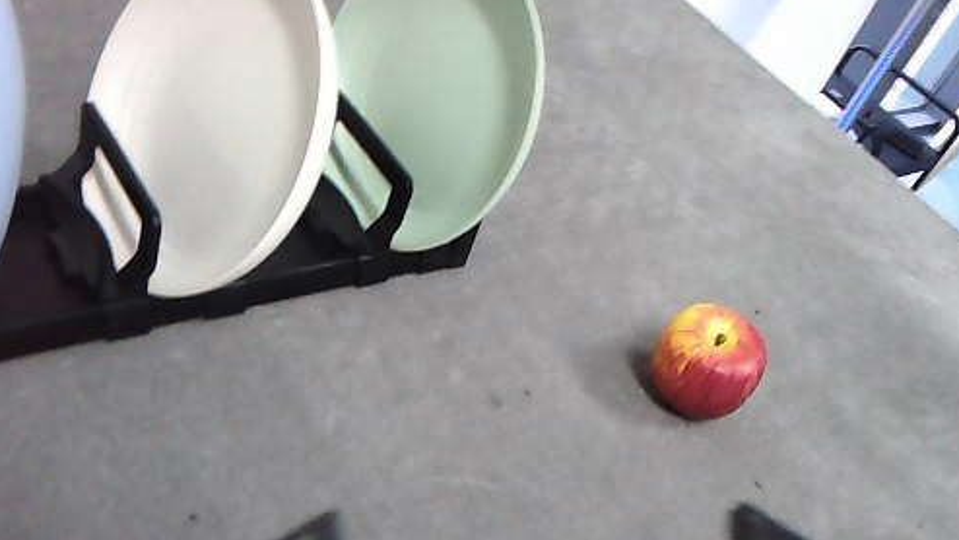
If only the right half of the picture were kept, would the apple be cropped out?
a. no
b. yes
a.
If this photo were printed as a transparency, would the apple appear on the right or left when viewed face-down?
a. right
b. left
b.
